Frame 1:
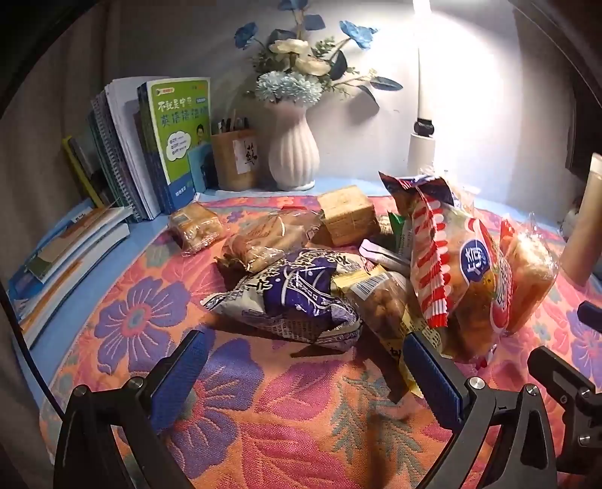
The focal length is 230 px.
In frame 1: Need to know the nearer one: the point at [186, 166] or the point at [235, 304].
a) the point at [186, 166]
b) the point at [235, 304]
b

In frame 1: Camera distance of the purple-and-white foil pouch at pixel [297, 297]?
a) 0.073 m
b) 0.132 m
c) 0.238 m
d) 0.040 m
b

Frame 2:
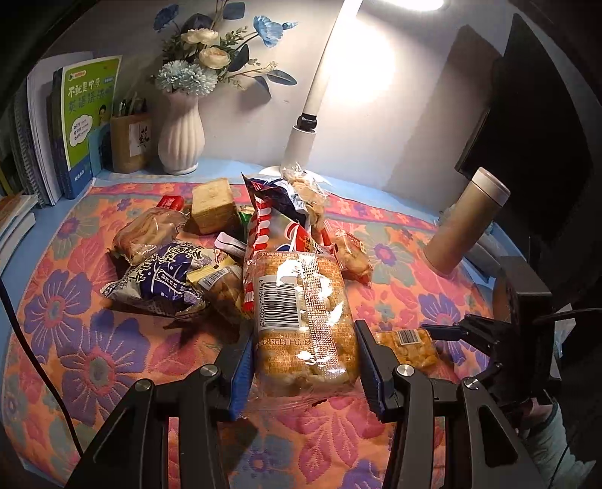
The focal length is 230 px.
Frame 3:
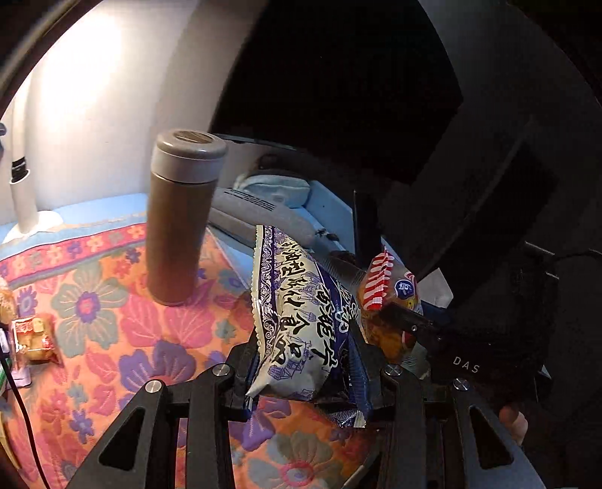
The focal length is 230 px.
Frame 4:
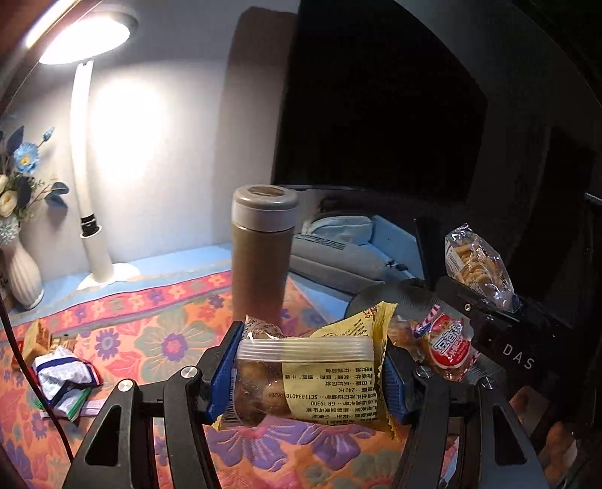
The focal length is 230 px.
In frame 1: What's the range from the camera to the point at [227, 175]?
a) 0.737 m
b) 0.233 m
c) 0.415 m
c

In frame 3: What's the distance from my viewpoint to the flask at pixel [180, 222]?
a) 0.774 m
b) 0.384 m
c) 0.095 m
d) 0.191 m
d

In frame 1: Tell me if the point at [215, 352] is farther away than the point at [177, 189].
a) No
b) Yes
a

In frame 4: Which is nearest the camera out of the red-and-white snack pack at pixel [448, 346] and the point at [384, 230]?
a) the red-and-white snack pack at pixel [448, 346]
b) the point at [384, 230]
a

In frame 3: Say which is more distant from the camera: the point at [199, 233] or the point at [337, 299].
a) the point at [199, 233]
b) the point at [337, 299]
a

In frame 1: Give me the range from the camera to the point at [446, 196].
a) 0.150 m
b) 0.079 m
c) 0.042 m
a

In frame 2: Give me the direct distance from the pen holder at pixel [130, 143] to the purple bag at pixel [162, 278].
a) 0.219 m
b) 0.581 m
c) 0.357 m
c

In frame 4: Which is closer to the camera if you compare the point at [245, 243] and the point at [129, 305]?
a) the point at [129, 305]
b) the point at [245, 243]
b

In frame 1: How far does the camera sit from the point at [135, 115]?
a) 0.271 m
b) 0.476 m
a

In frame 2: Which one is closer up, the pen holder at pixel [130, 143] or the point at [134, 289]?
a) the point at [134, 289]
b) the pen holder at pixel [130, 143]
a

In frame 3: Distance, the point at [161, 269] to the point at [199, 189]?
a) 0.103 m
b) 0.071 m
a

